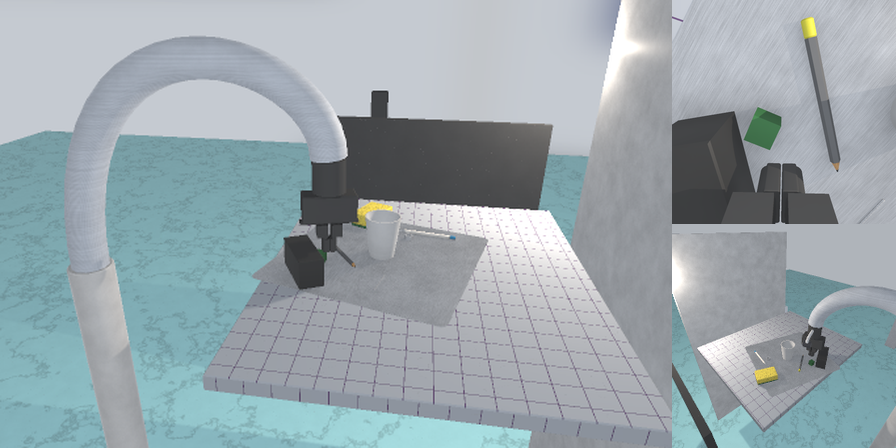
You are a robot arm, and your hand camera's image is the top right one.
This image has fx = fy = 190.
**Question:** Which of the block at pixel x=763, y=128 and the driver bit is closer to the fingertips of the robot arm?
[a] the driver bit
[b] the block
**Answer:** b

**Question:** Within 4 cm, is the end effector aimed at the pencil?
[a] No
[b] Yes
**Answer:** a

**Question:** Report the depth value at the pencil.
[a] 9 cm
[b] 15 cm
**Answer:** b

